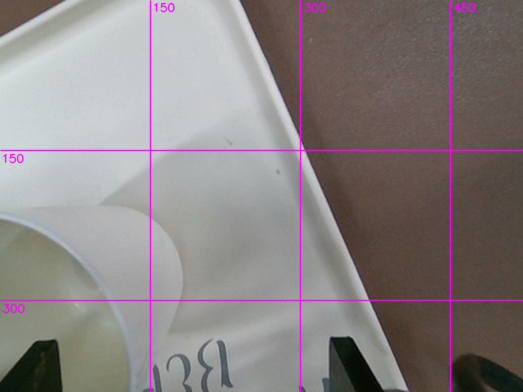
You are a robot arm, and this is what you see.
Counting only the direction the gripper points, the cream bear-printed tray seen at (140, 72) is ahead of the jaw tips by 3 cm.
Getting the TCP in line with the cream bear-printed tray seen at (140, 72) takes 2 cm to the left and 10 cm up.
